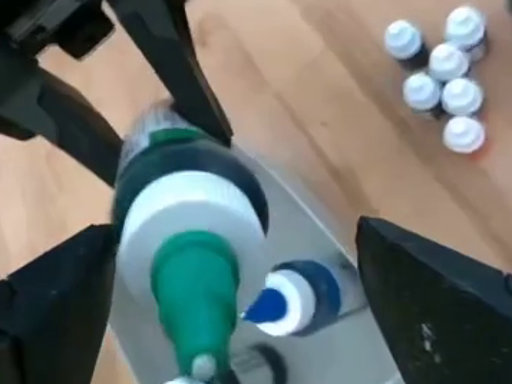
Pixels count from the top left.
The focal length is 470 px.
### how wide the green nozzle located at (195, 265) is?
1.2 centimeters.

